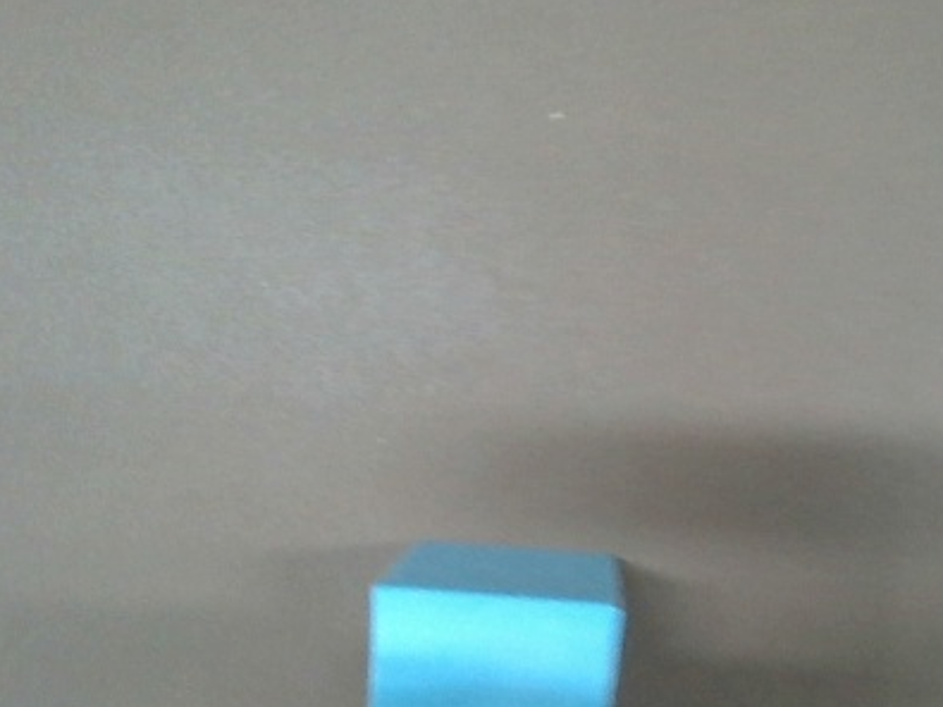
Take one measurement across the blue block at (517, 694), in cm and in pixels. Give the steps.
Actual size: about 5.6 cm
Endpoints: (370, 685), (611, 700)
Size in the image = sqrt((611 - 370)^2 + (700 - 685)^2) = 241 px
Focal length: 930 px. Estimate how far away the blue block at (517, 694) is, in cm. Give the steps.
Depth = focal length * actual size / size in the image = 930 * 5.6 / 241 = 21.6 cm
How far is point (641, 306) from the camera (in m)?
0.269
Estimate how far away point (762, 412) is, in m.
0.272
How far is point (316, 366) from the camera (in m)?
0.269
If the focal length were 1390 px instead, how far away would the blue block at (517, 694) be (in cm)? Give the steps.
Depth = focal length * actual size / size in the image = 1390 * 5.6 / 241 = 32.3 cm
